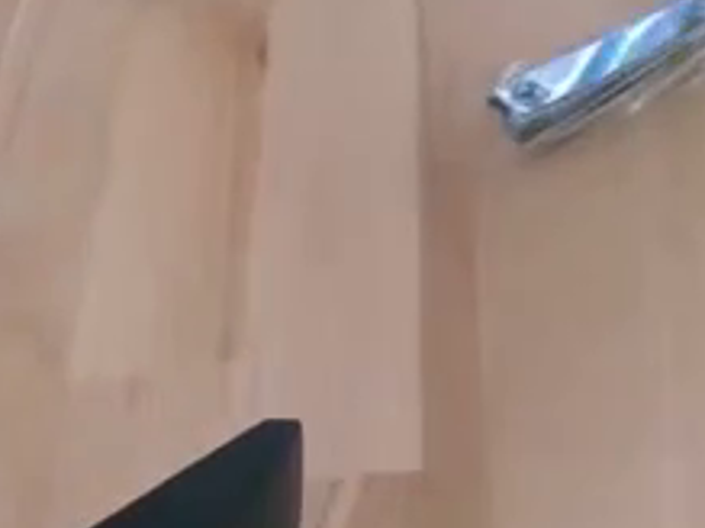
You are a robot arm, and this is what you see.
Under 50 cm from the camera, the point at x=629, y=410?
Yes.
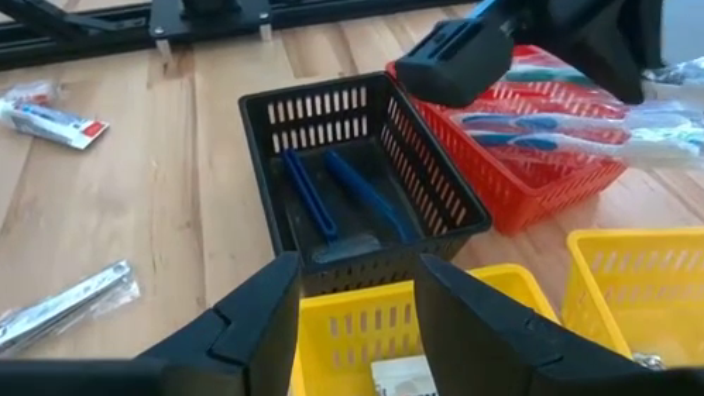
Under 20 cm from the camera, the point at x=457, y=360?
Yes.
